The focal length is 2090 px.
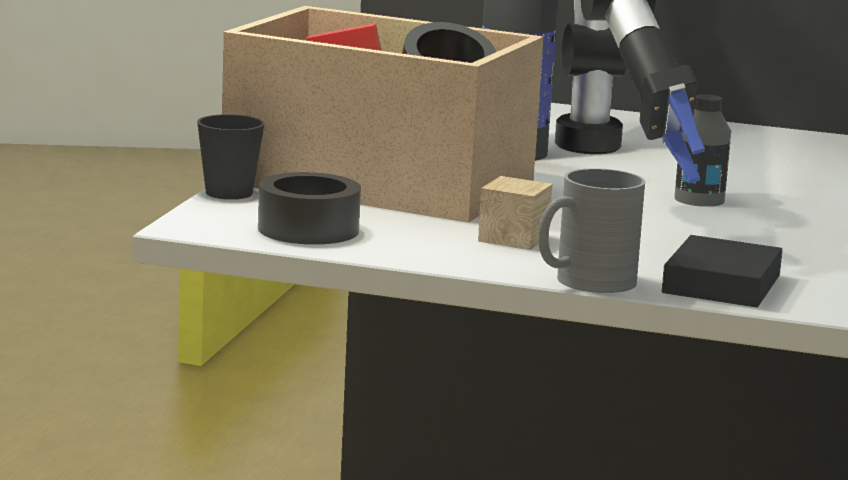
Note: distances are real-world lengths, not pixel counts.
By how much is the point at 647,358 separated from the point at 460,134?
76.7cm

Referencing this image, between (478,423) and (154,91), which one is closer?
(478,423)

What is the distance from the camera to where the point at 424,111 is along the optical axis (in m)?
2.22

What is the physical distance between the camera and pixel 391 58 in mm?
2219

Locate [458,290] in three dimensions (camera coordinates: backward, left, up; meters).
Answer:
(-2.046, -0.034, -0.049)

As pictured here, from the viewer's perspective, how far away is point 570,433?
2.93 metres

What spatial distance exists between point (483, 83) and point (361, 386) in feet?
2.92

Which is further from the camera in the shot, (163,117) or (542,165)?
(163,117)

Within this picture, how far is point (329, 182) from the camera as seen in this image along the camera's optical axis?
2193mm

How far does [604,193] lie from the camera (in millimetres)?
1989

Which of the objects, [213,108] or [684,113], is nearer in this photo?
[684,113]

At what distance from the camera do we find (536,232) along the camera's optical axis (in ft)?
7.07

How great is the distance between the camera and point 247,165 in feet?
7.42

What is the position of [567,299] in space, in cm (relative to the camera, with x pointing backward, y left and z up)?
(-201.8, -13.8, -5.7)

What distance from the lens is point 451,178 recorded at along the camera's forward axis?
2.23 m

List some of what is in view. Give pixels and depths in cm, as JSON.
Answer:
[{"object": "mug", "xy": [597, 230], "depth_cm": 200.0}, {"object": "cup", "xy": [230, 154], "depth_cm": 224.8}]

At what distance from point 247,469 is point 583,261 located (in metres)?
1.29

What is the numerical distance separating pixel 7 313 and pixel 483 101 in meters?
1.83
